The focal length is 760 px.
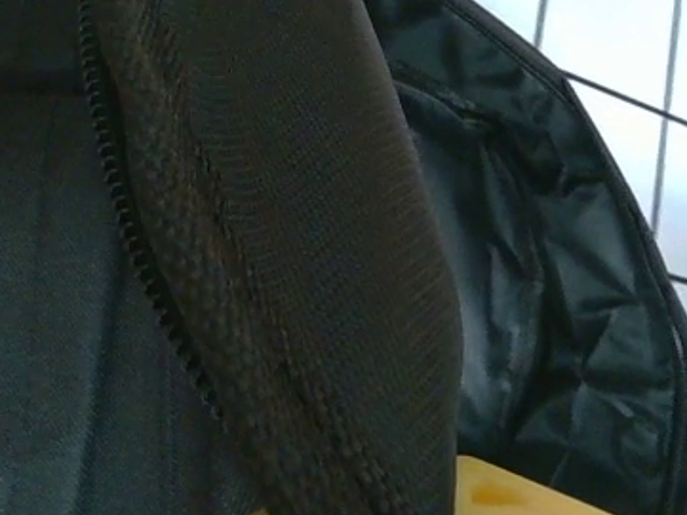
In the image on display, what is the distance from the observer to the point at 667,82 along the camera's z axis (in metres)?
0.45

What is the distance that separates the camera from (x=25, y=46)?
266 mm

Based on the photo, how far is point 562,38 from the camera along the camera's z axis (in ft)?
1.41

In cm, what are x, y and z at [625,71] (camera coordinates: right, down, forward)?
(17.2, -11.4, 44.3)

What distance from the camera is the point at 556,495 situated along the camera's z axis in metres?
0.08

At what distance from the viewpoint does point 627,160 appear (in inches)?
17.23

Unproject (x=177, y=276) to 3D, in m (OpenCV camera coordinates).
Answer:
(-0.013, 0.001, 0.061)

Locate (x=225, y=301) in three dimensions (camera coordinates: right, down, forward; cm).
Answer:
(-0.9, 0.3, 6.1)

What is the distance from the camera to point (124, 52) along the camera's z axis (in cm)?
6.5

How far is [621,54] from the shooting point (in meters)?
0.44

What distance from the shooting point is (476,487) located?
0.270 ft

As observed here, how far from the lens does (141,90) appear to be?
6.4 centimetres
